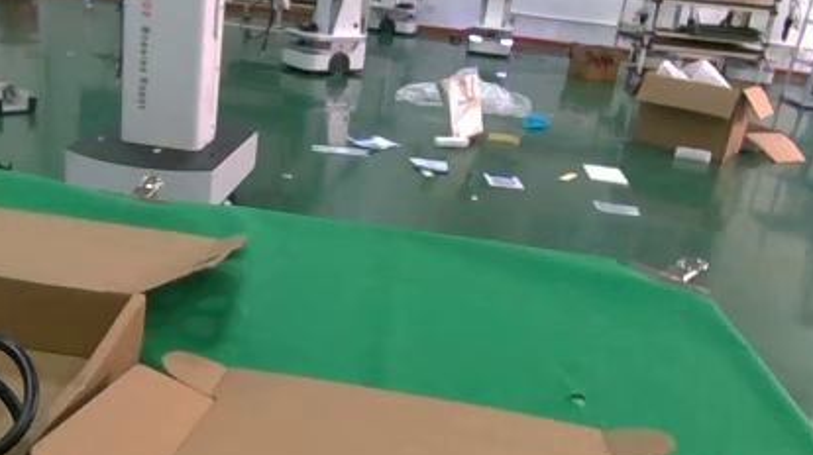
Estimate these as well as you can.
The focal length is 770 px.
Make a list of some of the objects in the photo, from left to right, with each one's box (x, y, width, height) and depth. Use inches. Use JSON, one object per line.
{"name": "clear plastic bag", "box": [395, 80, 137, 38], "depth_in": 202.6}
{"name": "open cardboard box", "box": [632, 73, 173, 92], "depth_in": 181.1}

